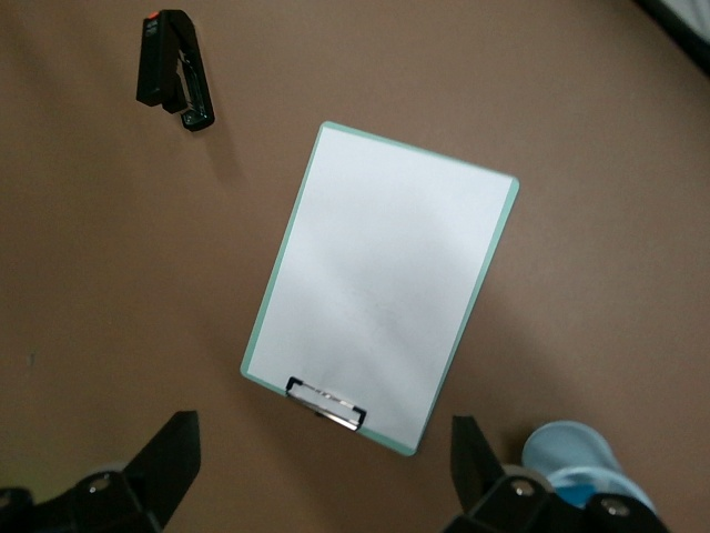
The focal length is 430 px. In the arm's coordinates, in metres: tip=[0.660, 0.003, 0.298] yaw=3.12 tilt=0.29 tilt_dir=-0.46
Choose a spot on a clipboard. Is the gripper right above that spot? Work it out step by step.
Clipboard: at (383, 291)
Spot straight below the gripper: (419, 325)
Offset right in the image ≈ -0.038 m
Offset up in the image ≈ 0.036 m
Image right, in the arm's axes = (cos(yaw), sin(yaw)) = (cos(3.12), sin(3.12)) = (-1.000, 0.022)
Image up, in the arm's axes = (-sin(yaw), cos(yaw)) = (-0.022, -1.000)
Move = offset right × image right + offset up × image up = -0.038 × (-1.000, 0.022) + 0.036 × (-0.022, -1.000) = (0.037, -0.037) m
New position = tip + move = (0.660, 0.003) + (0.037, -0.037) = (0.697, -0.034) m
Distance to move = √(0.037² + (-0.037)²) = 0.052 m
Lined up (within 0.02 m)? 0.052 ≥ 0.02, so no
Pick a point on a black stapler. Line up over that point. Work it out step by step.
Black stapler: at (173, 69)
Spot straight below the gripper: (419, 325)
Offset right in the image ≈ -0.252 m
Offset up in the image ≈ 0.280 m
Image right, in the arm's axes = (cos(yaw), sin(yaw)) = (cos(3.12), sin(3.12)) = (-1.000, 0.022)
Image up, in the arm's axes = (-sin(yaw), cos(yaw)) = (-0.022, -1.000)
Move = offset right × image right + offset up × image up = -0.252 × (-1.000, 0.022) + 0.280 × (-0.022, -1.000) = (0.246, -0.286) m
New position = tip + move = (0.660, 0.003) + (0.246, -0.286) = (0.906, -0.283) m
Distance to move = √(0.246² + (-0.286)²) = 0.377 m
Already lined up (within 0.02 m)? 0.377 ≥ 0.02, so no
